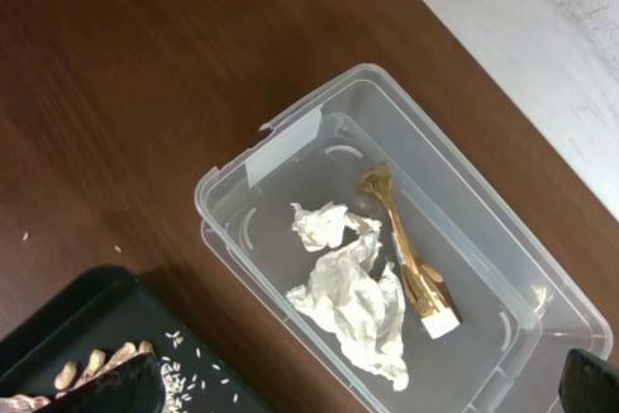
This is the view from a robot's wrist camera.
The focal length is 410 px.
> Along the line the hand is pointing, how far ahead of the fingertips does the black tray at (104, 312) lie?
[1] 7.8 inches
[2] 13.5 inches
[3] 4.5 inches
1
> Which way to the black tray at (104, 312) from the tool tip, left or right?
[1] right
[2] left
2
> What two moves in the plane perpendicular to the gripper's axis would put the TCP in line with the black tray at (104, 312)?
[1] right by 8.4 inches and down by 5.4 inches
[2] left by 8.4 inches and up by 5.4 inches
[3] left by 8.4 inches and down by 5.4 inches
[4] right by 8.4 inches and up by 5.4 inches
3
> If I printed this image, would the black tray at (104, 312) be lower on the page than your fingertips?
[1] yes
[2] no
2
